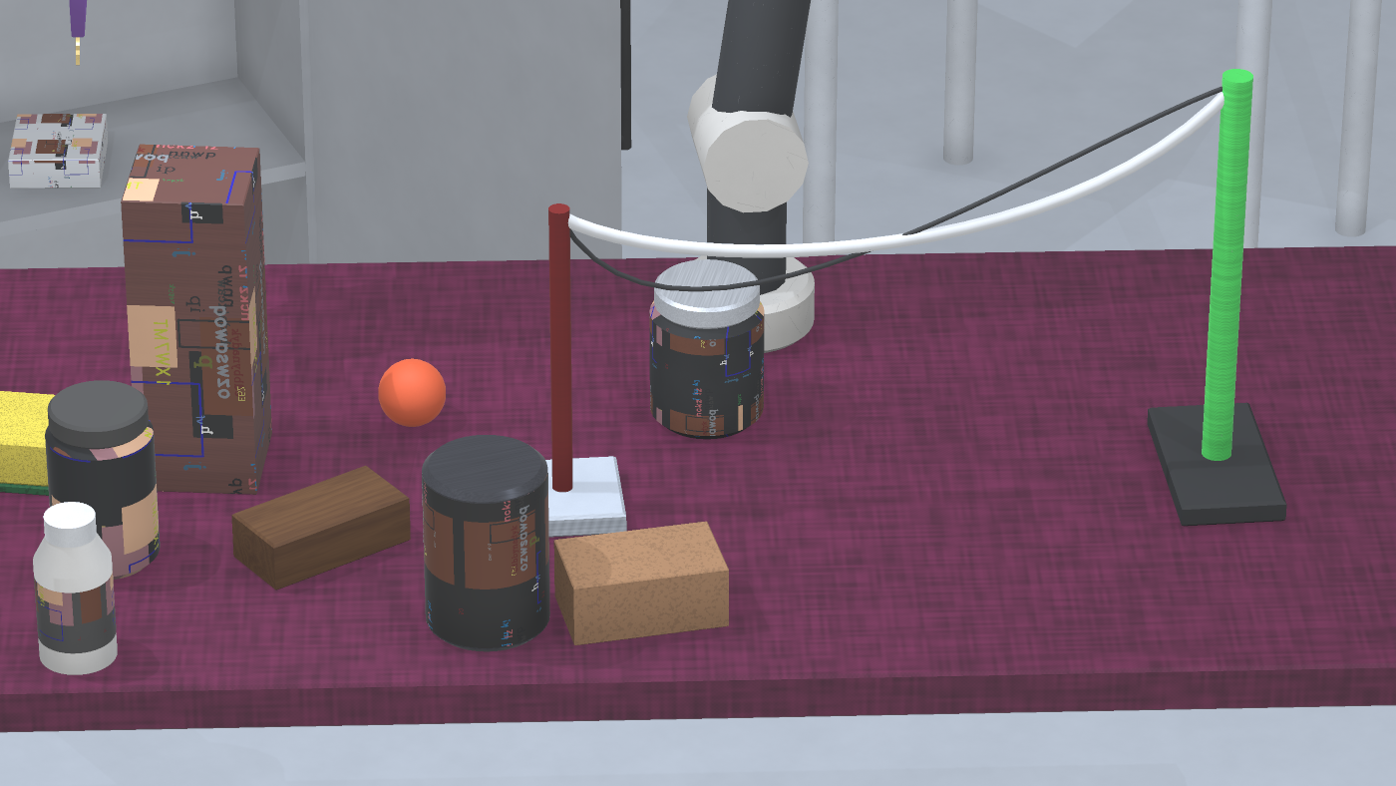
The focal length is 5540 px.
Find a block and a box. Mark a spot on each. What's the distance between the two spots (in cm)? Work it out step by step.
Block: pixel (321, 527), depth: about 333.5 cm
Box: pixel (641, 583), depth: about 327.0 cm
Offset in the image plane: about 19.6 cm
Depth offset = 333.5 - 327.0 = 6.5 cm
Total distance = sqrt(offset in the image plane^2 + depth offset^2) = sqrt(19.6^2 + 6.5^2) = 20.6 cm
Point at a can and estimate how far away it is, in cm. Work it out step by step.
Location: (486, 543)
Edge pixels: (484, 435), (488, 650)
Size in the image = sqrt((488 - 484)^2 + (650 - 435)^2) = 215 px
True size: about 12.7 cm
Distance from the camera = focal length * true size / size in the image = 5540 * 12.7 / 215 = 327.2 cm
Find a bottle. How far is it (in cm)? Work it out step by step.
Location: (74, 592)
Edge pixels: (68, 502), (79, 674)
Size in the image = sqrt((79 - 68)^2 + (674 - 502)^2) = 172 px
True size: about 10.4 cm
Distance from the camera = focal length * true size / size in the image = 5540 * 10.4 / 172 = 335.0 cm
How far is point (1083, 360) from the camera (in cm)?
357.4
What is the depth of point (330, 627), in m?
3.30
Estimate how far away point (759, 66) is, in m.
3.49
